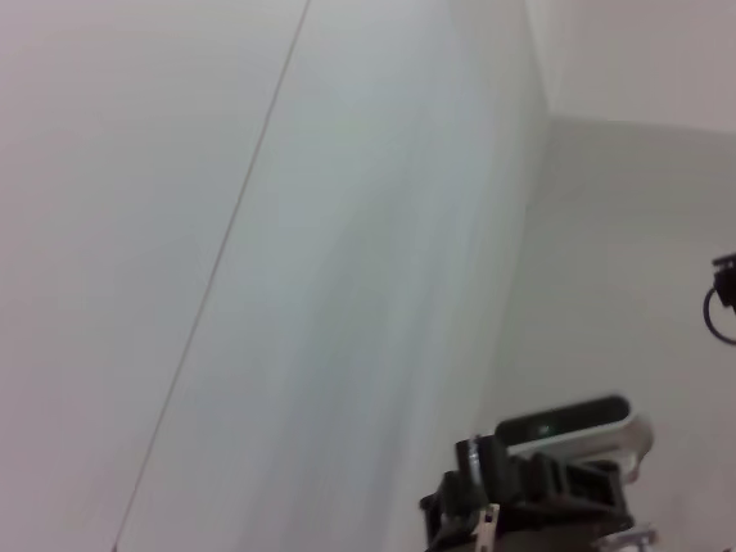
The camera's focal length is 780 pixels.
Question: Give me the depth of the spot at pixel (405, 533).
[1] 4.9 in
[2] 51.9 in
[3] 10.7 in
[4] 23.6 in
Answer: [2]

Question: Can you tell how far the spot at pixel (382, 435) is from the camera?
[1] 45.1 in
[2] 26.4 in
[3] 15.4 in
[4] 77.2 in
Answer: [1]

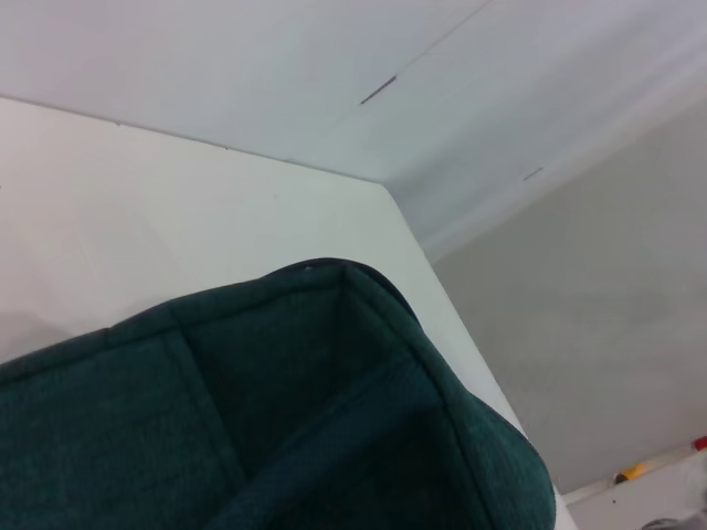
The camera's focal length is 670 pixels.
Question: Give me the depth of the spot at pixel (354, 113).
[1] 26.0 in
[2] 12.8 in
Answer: [1]

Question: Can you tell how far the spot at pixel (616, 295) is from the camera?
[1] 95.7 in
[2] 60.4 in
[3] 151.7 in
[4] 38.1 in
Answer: [2]

